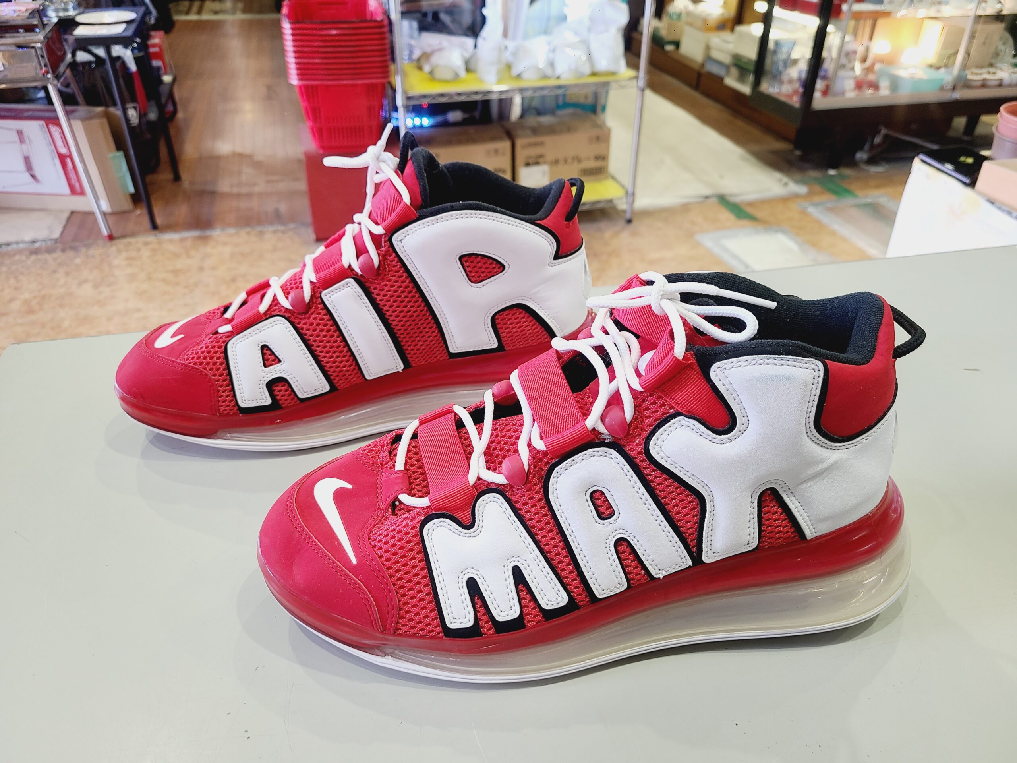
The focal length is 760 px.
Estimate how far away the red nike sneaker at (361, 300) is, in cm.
47.4
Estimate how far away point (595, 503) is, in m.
0.28
